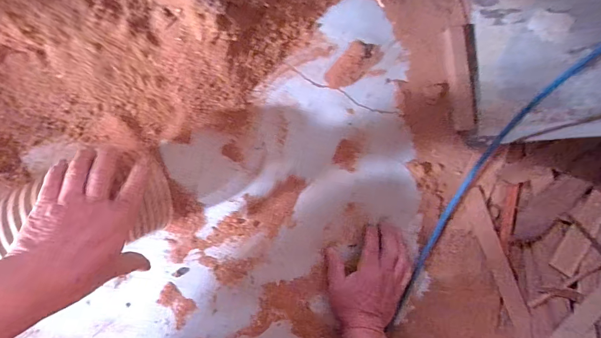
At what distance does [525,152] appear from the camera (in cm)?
48.0

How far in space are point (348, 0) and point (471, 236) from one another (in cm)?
39.1

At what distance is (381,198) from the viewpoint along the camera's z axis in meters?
0.494

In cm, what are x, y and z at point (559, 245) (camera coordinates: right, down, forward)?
(37.3, 11.0, 48.2)

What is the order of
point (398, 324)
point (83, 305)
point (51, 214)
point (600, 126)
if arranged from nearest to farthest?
point (51, 214) → point (600, 126) → point (83, 305) → point (398, 324)

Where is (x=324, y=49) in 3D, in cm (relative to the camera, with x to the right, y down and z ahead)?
(3.4, -17.2, 48.1)

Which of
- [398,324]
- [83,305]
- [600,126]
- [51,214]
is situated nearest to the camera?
[51,214]

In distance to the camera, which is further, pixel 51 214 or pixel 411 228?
pixel 411 228

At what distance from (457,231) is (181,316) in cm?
42.0

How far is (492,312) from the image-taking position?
510mm

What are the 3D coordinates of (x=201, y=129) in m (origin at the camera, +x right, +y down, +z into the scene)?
(-0.137, -0.054, 0.463)

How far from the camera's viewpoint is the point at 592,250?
1.598ft

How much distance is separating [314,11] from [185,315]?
463 millimetres

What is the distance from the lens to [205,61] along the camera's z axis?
42.7 cm

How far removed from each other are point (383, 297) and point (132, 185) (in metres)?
0.348

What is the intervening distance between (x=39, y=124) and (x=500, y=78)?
2.075ft

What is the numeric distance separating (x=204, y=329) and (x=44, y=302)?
243 millimetres

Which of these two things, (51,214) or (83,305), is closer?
(51,214)

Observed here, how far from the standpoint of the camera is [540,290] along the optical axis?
0.487m

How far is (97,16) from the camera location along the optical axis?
37.7 centimetres

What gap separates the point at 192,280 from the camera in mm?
468

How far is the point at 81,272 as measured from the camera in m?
0.300

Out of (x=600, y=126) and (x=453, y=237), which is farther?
(x=453, y=237)
